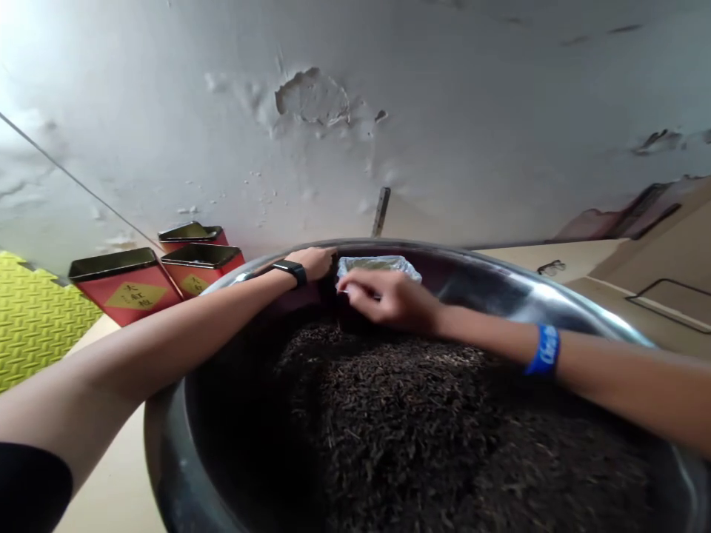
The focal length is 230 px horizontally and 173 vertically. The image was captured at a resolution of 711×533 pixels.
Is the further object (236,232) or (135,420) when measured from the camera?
(236,232)

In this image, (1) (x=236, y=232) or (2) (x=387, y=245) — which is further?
(1) (x=236, y=232)

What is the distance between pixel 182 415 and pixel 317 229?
0.610 metres

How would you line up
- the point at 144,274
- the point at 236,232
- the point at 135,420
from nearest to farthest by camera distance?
the point at 135,420, the point at 144,274, the point at 236,232

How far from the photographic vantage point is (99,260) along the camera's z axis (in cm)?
44.0

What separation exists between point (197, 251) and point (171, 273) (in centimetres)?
8.5

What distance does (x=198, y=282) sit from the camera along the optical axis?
452mm

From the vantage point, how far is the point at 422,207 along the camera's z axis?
77.2cm

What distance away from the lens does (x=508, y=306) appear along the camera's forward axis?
1.504 ft

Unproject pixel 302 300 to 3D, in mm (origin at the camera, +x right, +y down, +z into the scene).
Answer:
(-127, 108, 543)

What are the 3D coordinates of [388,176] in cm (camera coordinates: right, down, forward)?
(8.9, -33.2, 65.4)

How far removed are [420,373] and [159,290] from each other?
20.51 inches

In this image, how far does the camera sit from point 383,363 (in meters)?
0.324

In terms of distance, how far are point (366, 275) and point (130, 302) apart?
49.9 cm

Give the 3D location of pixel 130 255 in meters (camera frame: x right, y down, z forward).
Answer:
(-0.493, -0.034, 0.462)

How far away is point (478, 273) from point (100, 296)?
727 mm

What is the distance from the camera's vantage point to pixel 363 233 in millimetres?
754

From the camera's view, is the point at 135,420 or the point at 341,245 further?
the point at 341,245

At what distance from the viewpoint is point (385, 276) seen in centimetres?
24.5

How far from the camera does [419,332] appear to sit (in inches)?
9.38

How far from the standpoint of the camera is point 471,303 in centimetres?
52.1

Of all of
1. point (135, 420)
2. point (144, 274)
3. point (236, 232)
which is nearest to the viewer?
point (135, 420)

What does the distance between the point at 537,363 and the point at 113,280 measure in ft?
2.061
